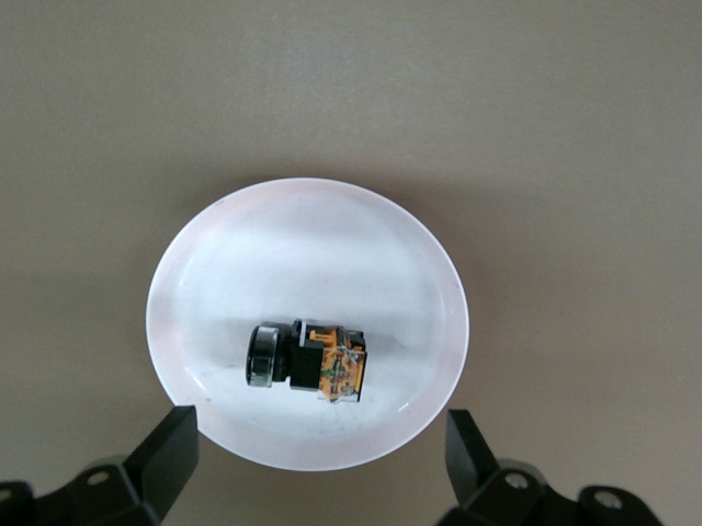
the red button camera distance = No red button in view
pale pink plate pixel = x=307, y=241
Euclidean pixel x=674, y=169–pixel x=649, y=213 = 2.7 cm
